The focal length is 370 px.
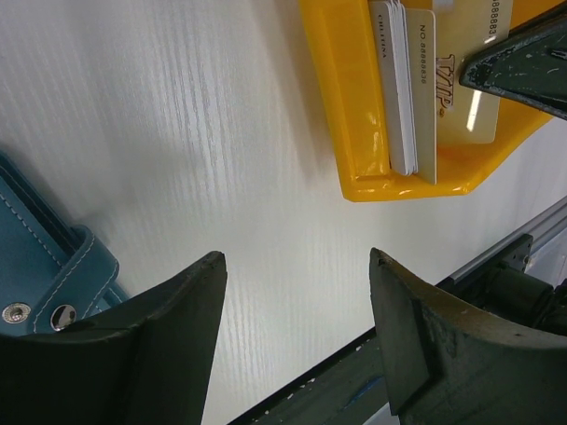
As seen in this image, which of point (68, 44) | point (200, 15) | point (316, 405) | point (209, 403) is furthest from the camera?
point (316, 405)

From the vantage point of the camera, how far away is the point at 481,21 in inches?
6.24

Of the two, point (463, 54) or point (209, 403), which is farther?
point (209, 403)

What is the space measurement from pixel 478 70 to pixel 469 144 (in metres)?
0.05

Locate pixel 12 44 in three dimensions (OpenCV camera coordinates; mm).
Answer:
(-93, -58, 127)

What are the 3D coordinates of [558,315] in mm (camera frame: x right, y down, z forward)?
(288, 108, 369)

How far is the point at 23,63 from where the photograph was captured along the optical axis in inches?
5.14

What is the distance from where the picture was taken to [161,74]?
6.20 inches

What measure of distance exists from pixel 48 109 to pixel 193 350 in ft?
0.35

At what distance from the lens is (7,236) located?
131mm

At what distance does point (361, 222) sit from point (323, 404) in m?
0.18

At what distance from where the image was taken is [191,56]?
0.16m

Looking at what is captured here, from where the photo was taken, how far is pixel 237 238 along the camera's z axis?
0.21 metres

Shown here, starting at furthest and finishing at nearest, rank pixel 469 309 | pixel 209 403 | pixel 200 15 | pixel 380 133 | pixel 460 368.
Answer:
pixel 209 403, pixel 380 133, pixel 200 15, pixel 469 309, pixel 460 368

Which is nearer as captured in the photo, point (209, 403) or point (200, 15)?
point (200, 15)

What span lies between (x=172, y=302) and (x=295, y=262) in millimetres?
159

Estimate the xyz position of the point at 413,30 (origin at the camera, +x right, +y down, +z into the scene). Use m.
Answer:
(0.056, -0.079, 0.155)

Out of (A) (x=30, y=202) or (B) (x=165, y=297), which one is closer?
(B) (x=165, y=297)

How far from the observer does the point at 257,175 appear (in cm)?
20.5

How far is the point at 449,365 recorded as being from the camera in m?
0.07

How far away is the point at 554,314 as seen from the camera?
37.3 cm

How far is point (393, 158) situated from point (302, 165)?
54 mm
